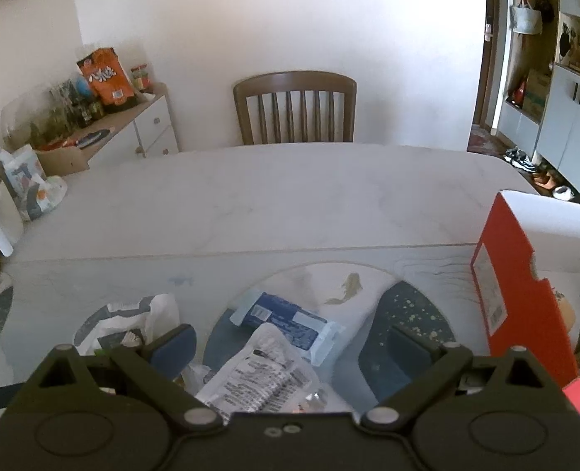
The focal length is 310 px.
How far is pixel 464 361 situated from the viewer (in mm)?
73

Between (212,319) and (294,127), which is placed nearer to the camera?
(212,319)

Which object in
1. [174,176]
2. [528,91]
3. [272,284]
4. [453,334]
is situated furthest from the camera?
[528,91]

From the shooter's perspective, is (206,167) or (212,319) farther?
(206,167)

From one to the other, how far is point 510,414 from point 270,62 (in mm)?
1223

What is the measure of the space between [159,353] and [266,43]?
46.35 inches

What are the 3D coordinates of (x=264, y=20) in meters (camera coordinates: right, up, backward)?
(-0.095, 0.793, -0.930)

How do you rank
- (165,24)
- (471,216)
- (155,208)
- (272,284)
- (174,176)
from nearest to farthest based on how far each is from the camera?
(272,284) → (471,216) → (155,208) → (174,176) → (165,24)

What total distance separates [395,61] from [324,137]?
43.2 cm

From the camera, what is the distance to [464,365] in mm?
71

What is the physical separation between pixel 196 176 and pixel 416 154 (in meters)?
0.413

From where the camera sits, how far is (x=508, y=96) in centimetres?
216.4

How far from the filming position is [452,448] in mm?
41

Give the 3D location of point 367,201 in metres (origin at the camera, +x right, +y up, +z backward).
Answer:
(0.112, 0.050, -0.441)

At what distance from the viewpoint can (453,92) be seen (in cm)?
106.6

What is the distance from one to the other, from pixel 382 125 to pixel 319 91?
0.315m

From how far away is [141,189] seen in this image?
522 mm

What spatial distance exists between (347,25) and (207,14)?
51.5 cm

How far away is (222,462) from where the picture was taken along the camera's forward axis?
1.65 inches

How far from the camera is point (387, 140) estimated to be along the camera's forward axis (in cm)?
123.8

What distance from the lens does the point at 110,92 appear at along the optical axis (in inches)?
34.72

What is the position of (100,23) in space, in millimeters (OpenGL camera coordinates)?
(-770, 886, -859)

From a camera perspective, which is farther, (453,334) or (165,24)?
(165,24)
